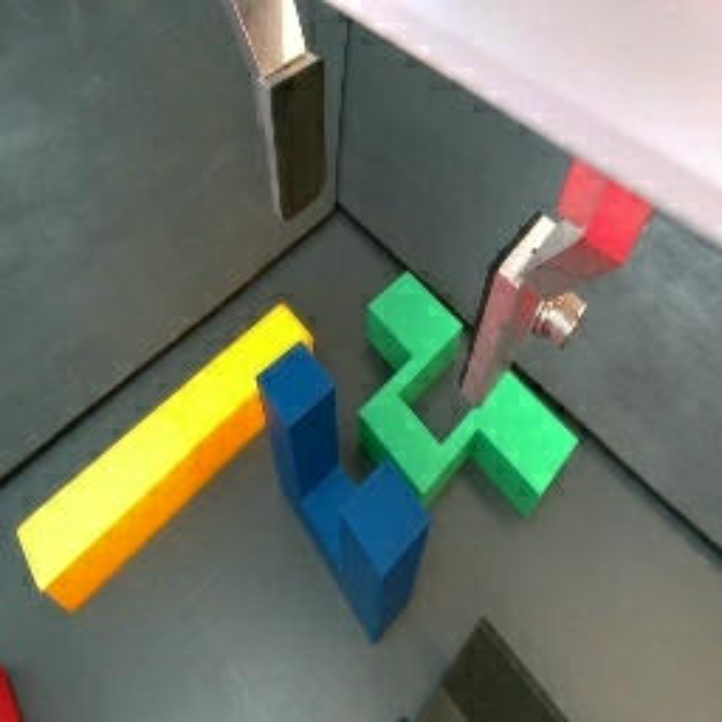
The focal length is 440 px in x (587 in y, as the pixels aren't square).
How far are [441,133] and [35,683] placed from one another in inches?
15.33

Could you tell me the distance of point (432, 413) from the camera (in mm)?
337

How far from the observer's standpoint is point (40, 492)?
306 mm

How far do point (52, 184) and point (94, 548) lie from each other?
0.195 metres

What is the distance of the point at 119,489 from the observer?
26.8cm

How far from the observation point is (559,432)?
295 mm

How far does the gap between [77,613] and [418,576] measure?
8.39 inches

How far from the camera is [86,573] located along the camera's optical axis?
262mm

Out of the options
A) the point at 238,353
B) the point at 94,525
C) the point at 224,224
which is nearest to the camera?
the point at 94,525

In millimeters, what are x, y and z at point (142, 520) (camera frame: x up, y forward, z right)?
(-74, 278, -133)

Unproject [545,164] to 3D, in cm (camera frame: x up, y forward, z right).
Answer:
(10.5, 31.0, 13.6)

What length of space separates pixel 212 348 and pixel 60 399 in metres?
0.112

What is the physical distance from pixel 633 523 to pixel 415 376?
0.541 feet

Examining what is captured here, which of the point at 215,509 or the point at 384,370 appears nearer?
the point at 215,509

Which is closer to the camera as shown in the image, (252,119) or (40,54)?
(40,54)

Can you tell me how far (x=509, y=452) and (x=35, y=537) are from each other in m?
0.291

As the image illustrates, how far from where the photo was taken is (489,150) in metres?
0.334

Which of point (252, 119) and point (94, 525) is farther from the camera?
point (252, 119)

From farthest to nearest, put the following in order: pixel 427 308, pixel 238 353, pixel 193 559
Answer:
pixel 427 308, pixel 238 353, pixel 193 559

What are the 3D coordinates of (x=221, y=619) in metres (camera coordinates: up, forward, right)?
(-0.117, 0.270, -0.080)

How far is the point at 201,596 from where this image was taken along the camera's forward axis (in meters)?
0.275

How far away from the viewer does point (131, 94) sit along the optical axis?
335 mm

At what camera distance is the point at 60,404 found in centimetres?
32.0
